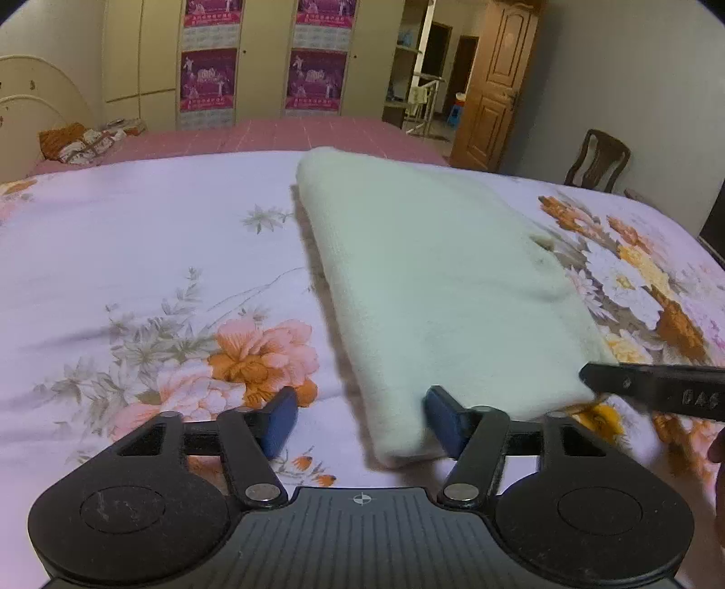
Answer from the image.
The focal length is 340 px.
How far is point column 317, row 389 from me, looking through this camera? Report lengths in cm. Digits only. 17.3
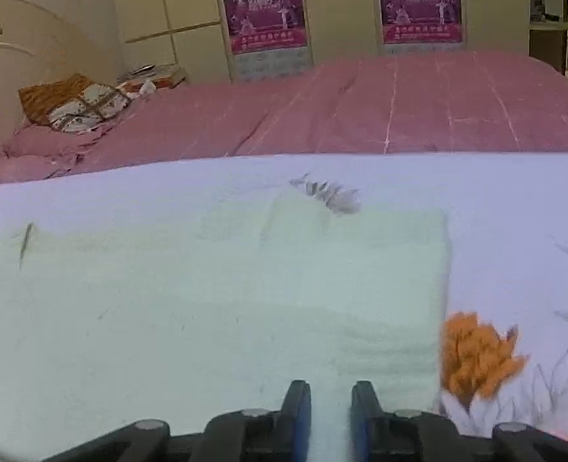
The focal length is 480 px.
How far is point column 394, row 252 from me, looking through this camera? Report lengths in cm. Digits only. 23.9
